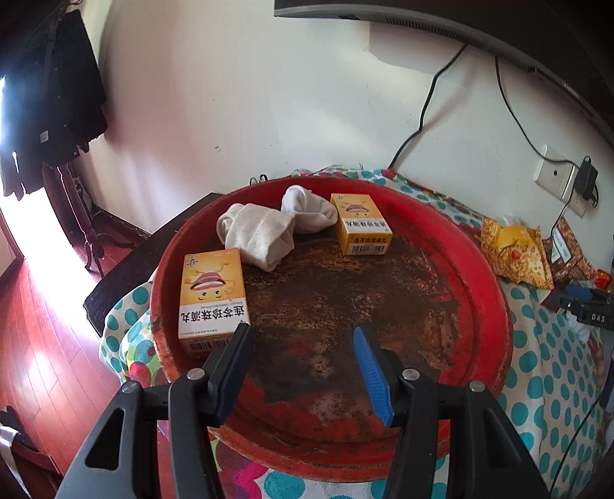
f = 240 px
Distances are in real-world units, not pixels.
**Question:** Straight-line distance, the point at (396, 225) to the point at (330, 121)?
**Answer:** Roughly 26.1 centimetres.

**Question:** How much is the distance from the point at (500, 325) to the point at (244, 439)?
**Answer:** Roughly 21.3 centimetres.

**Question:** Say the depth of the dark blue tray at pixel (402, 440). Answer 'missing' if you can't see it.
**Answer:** missing

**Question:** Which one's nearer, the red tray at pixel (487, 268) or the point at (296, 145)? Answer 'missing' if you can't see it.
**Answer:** The red tray at pixel (487, 268).

